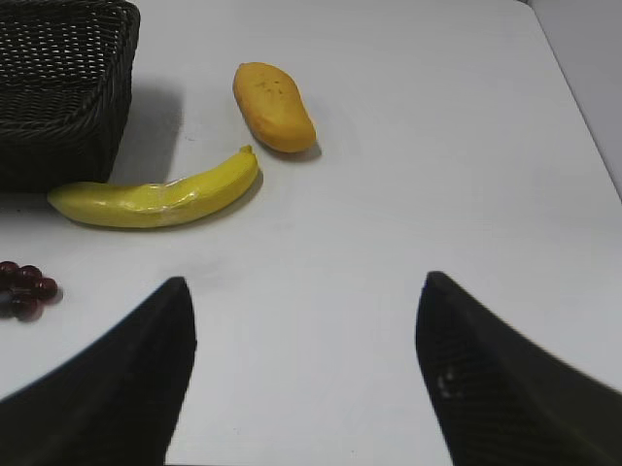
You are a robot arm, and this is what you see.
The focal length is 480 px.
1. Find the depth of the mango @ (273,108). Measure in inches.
Roughly 17.3in from the viewpoint.
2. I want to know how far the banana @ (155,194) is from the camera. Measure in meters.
Around 0.389m.
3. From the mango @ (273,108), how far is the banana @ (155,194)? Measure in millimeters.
I'd say 133mm.
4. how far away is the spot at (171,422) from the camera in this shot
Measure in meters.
The camera is 0.103m from the spot at (171,422).
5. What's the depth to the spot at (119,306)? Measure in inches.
Depth: 14.1in.
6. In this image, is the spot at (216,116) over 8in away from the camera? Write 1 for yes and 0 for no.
1
